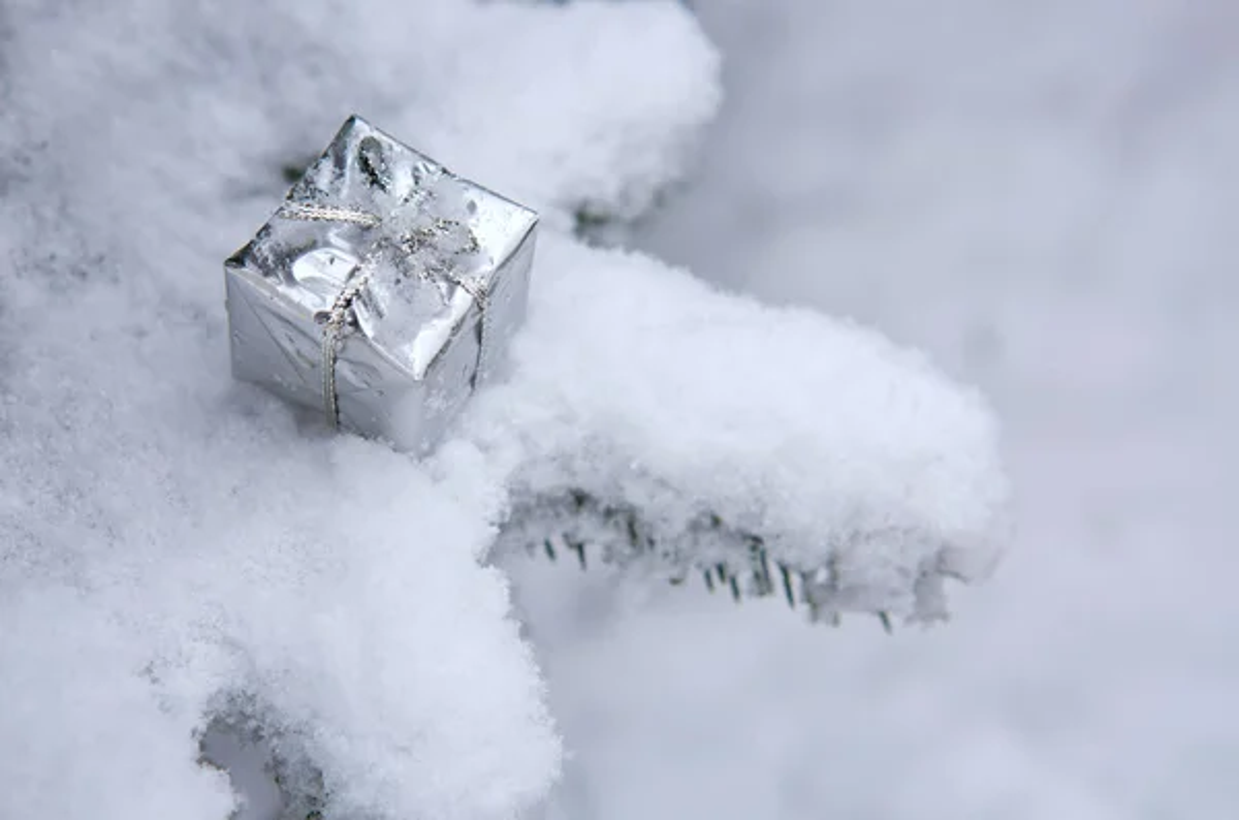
Operator: gripper aperture needed for the silver ribbon? Use a full sentence.
Robot: Measured across, the silver ribbon comes to 0.03 meters.
Operator: The shiny foil wrapping width? Use a full sentence.
Robot: The span of the shiny foil wrapping from edge to edge is 0.04 meters.
